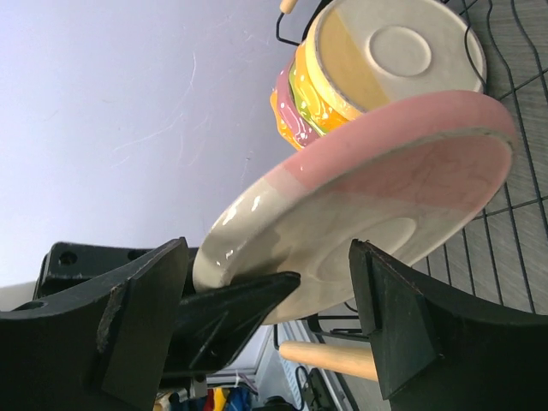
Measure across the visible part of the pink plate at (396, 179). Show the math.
Physical span ~ 16.2 cm
Edges: (204, 289), (511, 121)
Span in the image = sqrt((511 - 204)**2 + (289 - 121)**2) = 350 px
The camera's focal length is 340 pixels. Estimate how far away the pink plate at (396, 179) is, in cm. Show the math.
Depth = focal length * physical span / span in the image = 340 * 16.2 / 350 = 15.7 cm
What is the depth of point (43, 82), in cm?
47.4
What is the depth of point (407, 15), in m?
0.376
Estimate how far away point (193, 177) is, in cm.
60.7
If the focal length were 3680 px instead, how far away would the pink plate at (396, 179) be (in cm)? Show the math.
Depth = focal length * physical span / span in the image = 3680 * 16.2 / 350 = 170.3 cm
